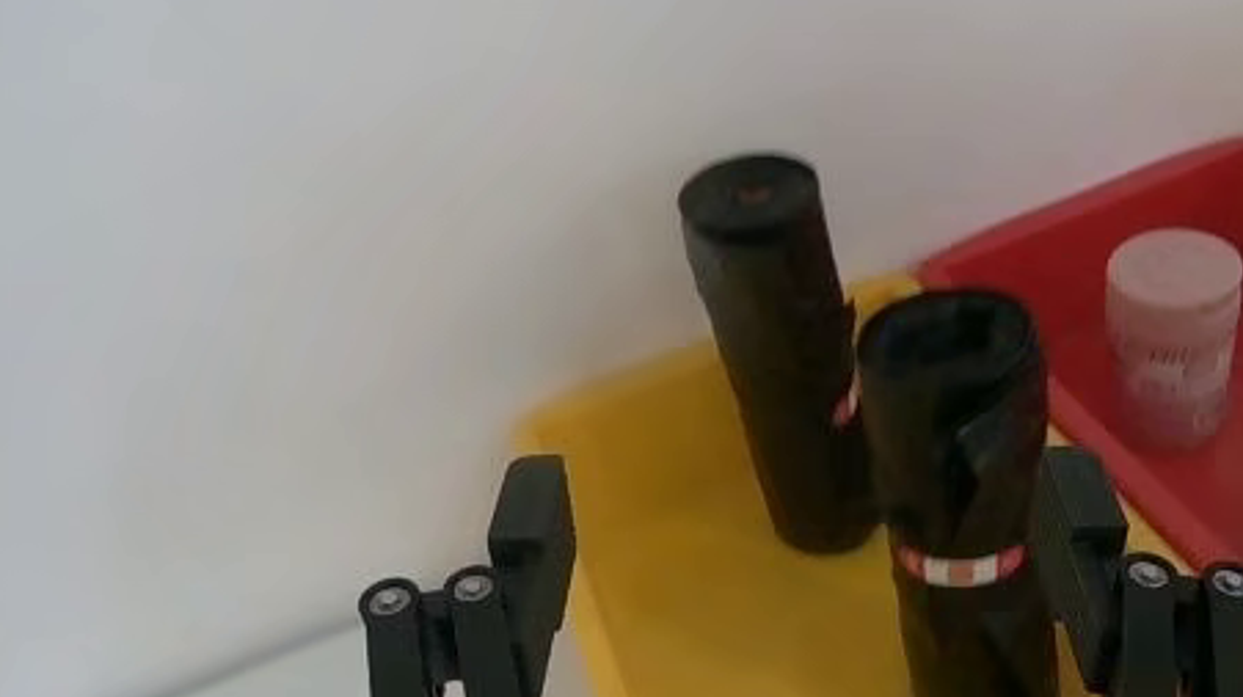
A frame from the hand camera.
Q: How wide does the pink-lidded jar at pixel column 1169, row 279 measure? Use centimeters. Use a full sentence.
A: A gripper closing on the pink-lidded jar at pixel column 1169, row 279 needs an opening of about 4.6 cm.
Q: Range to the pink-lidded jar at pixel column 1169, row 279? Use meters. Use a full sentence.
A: Relative to the camera, the pink-lidded jar at pixel column 1169, row 279 sits at a depth of 0.414 m.
